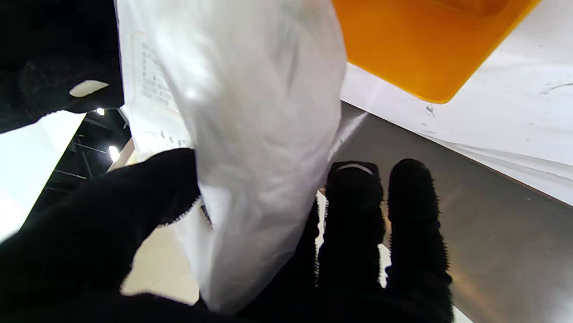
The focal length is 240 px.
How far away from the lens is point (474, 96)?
0.736 feet

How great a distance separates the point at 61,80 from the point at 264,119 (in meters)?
0.11

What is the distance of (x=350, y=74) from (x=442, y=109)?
0.453 ft

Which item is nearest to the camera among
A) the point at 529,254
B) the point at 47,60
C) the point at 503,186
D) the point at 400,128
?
the point at 47,60

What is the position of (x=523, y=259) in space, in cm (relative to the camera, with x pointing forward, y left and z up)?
(30.1, -30.1, -11.8)

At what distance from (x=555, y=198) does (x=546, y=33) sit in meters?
0.28

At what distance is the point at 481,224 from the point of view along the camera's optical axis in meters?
0.33

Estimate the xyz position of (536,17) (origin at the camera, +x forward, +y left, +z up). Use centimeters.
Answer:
(12.9, -13.7, 8.0)

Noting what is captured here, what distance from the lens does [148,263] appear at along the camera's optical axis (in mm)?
630

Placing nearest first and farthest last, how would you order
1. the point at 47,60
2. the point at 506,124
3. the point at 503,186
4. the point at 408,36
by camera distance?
1. the point at 47,60
2. the point at 408,36
3. the point at 506,124
4. the point at 503,186

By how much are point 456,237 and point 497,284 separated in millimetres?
68

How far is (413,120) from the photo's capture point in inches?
14.47

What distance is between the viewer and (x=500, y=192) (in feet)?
1.10

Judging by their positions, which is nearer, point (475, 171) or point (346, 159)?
point (475, 171)

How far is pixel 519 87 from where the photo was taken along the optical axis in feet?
0.59

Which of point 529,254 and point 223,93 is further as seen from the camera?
point 529,254

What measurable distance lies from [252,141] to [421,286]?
8.6 centimetres

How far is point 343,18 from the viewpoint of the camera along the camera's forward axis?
0.575 ft

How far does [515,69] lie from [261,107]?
0.19m

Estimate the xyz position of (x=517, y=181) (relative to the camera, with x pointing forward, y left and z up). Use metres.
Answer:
(0.326, -0.317, -0.022)

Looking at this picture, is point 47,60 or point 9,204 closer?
point 47,60

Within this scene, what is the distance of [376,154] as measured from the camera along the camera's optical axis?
1.457ft

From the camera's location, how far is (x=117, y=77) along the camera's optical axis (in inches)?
5.67
